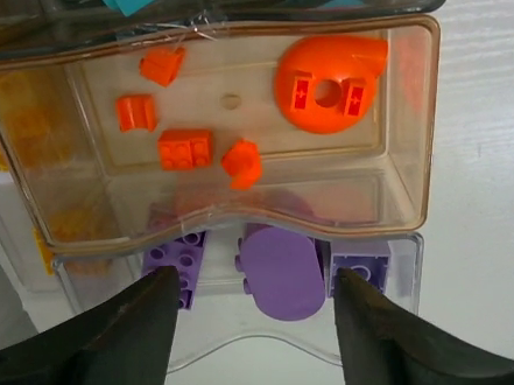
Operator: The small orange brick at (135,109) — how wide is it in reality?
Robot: About 1.8 cm, judging by the image.
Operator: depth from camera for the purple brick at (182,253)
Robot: It's about 24.4 cm away.
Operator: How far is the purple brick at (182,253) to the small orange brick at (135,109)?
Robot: Best guess: 7.7 cm.
